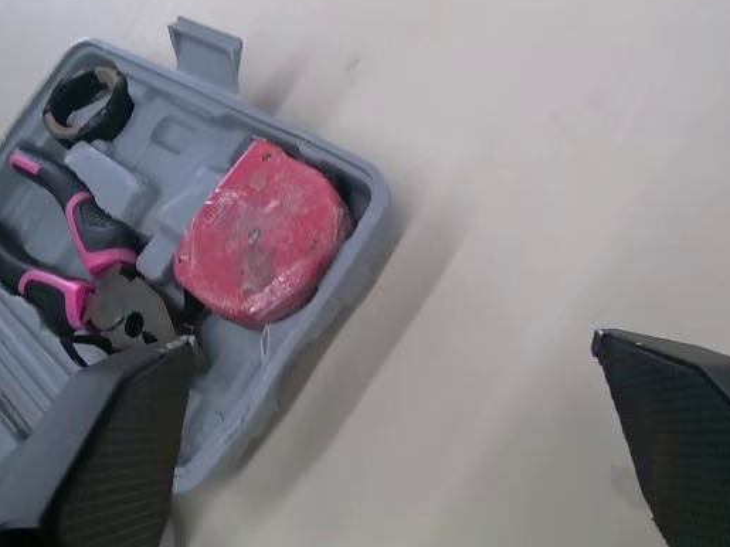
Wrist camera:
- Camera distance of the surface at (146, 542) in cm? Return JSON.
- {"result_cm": 7.3}
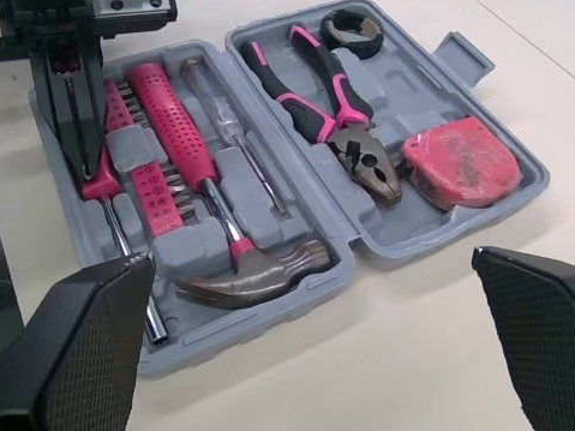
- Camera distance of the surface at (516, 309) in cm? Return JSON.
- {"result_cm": 8.7}
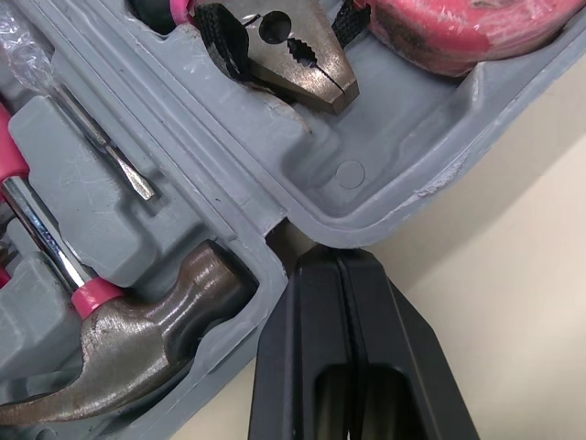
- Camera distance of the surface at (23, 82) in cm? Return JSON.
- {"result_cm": 11.9}
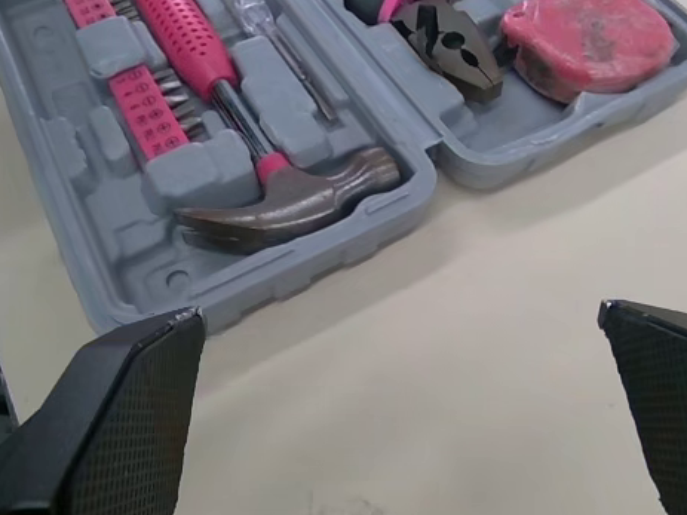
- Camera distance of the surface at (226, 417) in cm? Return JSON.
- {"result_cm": 17.6}
